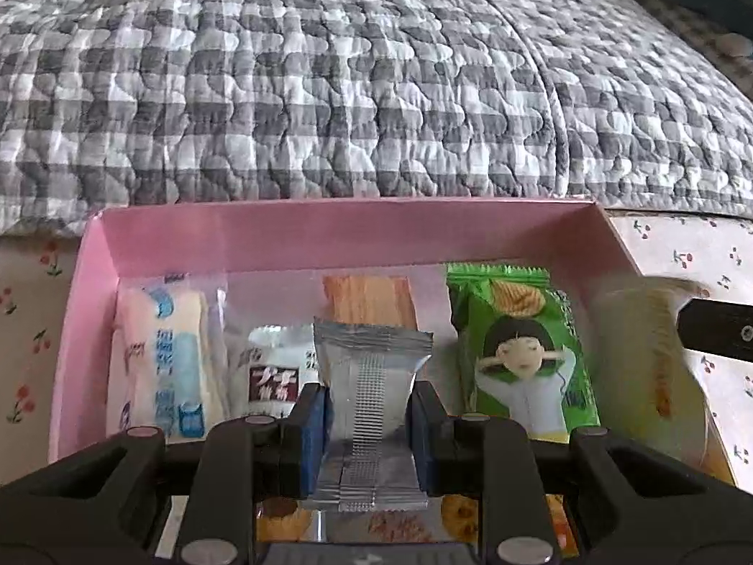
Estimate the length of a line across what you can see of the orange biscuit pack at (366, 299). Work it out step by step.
True size ≈ 3.7 cm
Edges: (325, 298), (413, 302)
Apparent size = √((413 − 325)² + (302 − 298)²) = 88 px
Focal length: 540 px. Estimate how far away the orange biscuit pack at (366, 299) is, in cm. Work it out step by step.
Depth = focal length × true size / apparent size = 540 × 3.7 / 88 = 22.7 cm
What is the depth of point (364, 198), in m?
0.232
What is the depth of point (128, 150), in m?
0.234
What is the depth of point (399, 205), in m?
0.237
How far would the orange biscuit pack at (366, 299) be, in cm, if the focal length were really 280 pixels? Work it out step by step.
Depth = focal length × true size / apparent size = 280 × 3.7 / 88 = 11.8 cm
